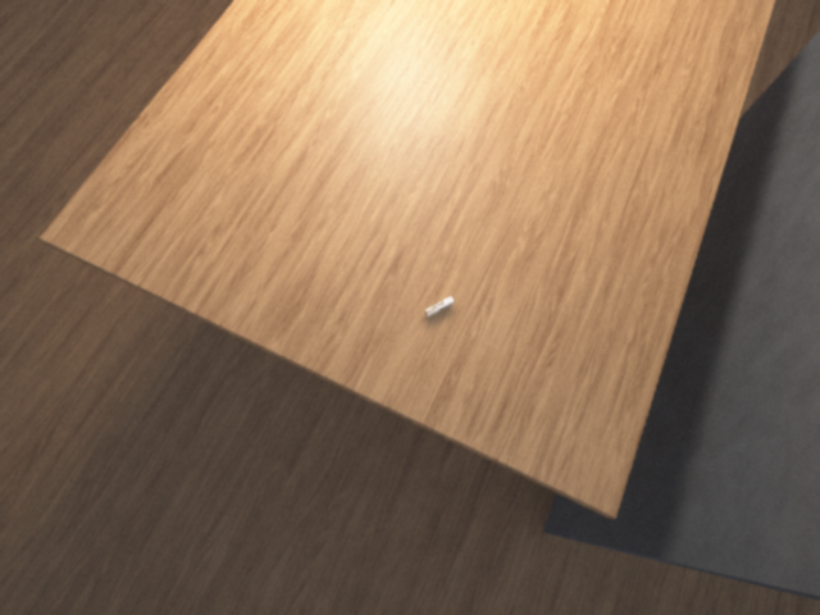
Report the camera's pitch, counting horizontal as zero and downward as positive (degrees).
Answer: ~70°
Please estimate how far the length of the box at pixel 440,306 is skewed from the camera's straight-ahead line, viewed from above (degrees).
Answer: ~56°
